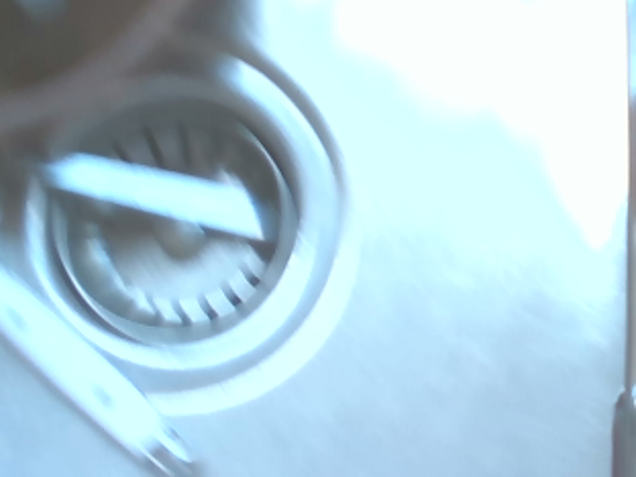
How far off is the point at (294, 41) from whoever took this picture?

40.7 cm

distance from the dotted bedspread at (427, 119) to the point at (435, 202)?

Dotted bedspread not visible

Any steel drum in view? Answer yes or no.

No

